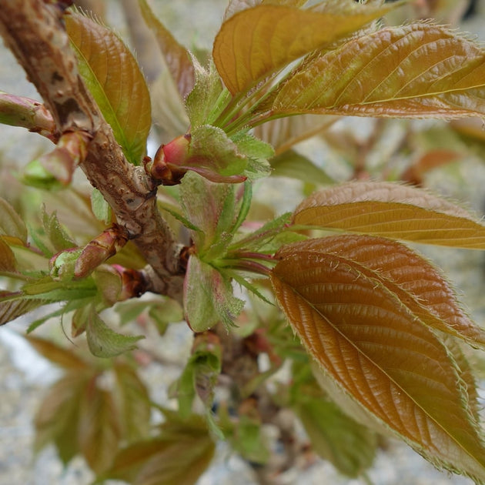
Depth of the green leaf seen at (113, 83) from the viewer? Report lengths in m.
The green leaf seen at (113, 83) sits about 0.173 metres away.

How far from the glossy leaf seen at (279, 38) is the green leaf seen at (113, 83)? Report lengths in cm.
I get 4.8 centimetres.

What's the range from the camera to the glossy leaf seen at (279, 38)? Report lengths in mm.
Approximately 139 millimetres.

